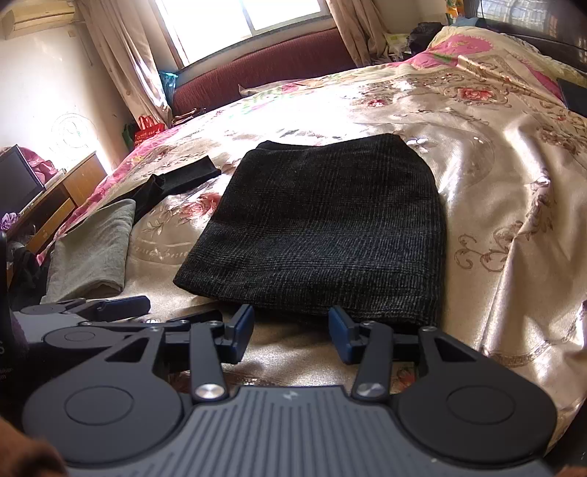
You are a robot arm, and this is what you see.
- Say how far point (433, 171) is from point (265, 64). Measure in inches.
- 83.1 inches
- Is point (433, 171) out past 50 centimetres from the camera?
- No
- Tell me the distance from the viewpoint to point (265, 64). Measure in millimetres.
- 1855 millimetres
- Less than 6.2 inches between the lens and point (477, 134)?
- No
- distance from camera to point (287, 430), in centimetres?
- 4.4 centimetres
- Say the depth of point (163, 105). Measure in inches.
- 79.3 inches
